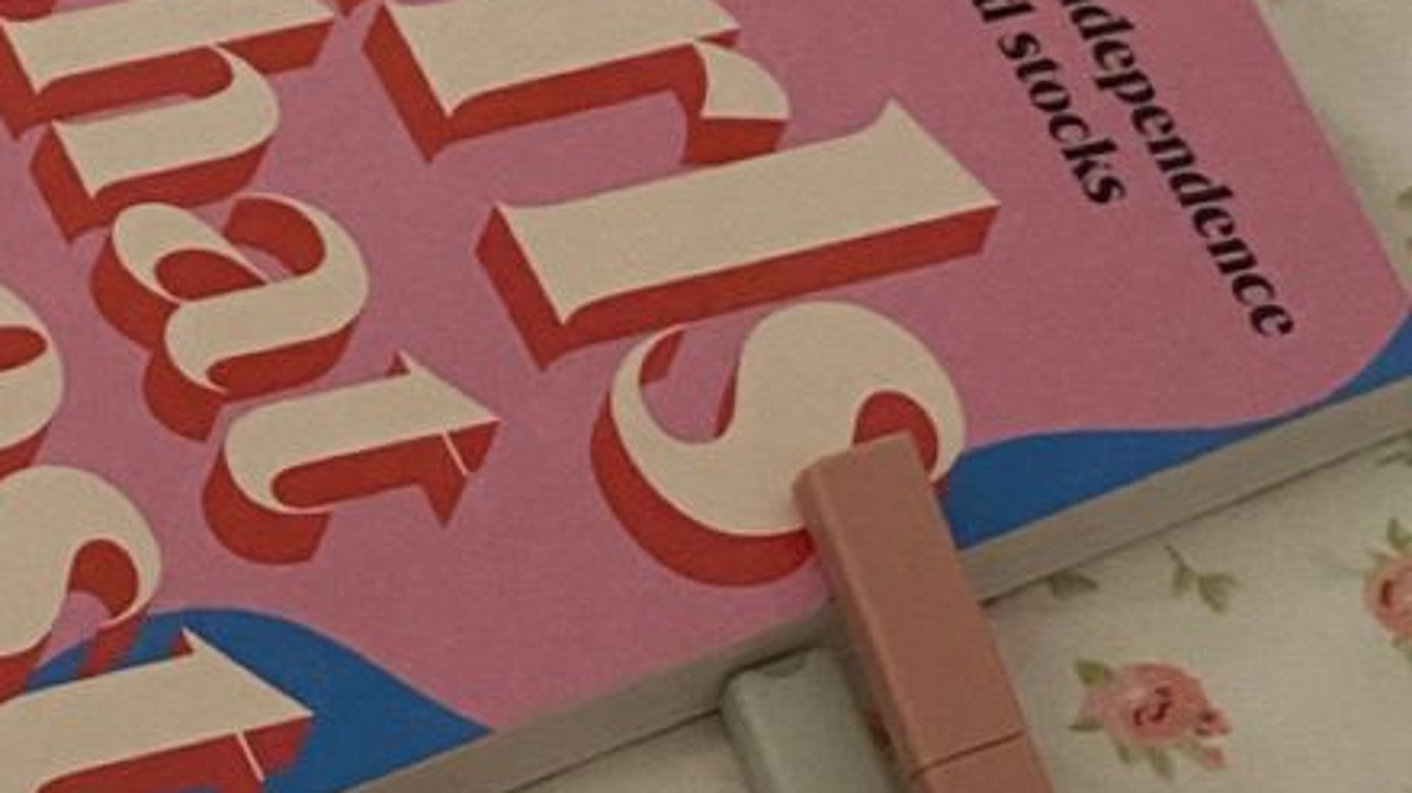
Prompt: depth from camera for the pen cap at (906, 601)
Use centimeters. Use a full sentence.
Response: Along the camera's viewing axis, the pen cap at (906, 601) is 49.0 centimetres out.

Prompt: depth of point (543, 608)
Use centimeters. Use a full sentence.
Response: From where the picture was taken, point (543, 608) is about 49.6 centimetres away.

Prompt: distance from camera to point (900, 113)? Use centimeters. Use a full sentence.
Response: From the viewpoint of this photo, point (900, 113) is 51.4 centimetres away.

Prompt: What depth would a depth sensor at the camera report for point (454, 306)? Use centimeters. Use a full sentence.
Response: Along the camera's viewing axis, point (454, 306) is 50.5 centimetres out.

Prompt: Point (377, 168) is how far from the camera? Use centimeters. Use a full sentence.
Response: The range from the camera to point (377, 168) is 51.1 centimetres.

